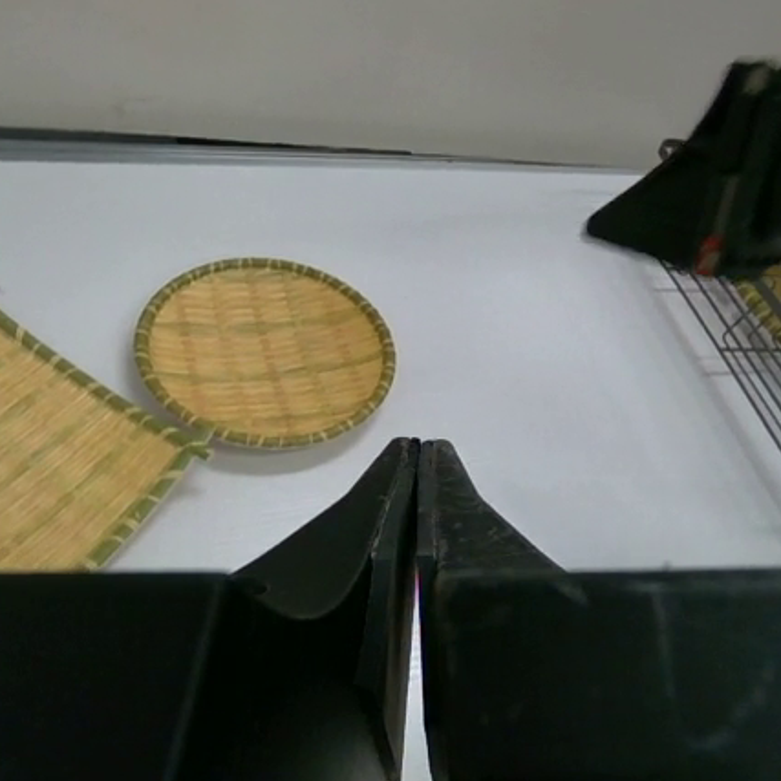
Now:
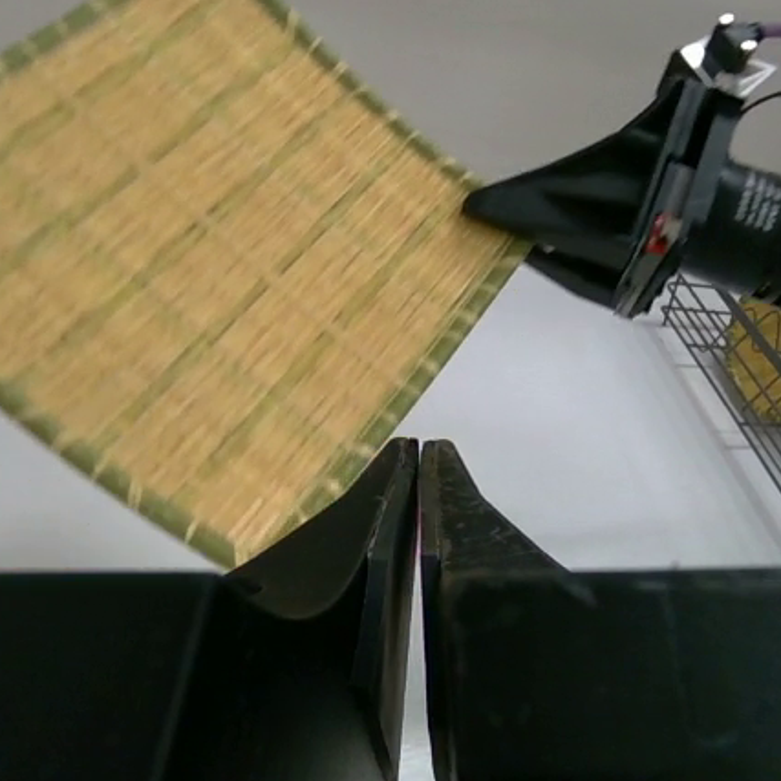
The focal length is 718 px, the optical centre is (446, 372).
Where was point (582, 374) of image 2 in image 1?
[559, 303]
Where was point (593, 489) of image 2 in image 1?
[571, 425]
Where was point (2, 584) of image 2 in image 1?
on the gripper
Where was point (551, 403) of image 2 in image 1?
[527, 335]
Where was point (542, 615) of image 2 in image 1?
on the gripper
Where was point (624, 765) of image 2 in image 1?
on the gripper
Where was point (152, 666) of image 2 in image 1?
on the gripper
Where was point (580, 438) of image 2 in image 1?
[557, 371]
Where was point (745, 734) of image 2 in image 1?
on the gripper
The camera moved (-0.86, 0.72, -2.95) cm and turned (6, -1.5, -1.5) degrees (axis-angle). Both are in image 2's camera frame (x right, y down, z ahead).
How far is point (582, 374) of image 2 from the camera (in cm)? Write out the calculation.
Same point in image 1: (559, 303)
Lens distortion: small
Without the rotation = (559, 303) rotated by (-6, 1.5, 1.5) degrees = (579, 381)
Disparity in y = 381 - 374 = 7 px, too small to triangulate
Estimated depth ≈ 67.9 cm
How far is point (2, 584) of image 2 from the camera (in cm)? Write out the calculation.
Same point in image 1: it moves with the camera, so can't triangulate
Estimated depth ≈ 3.4 cm
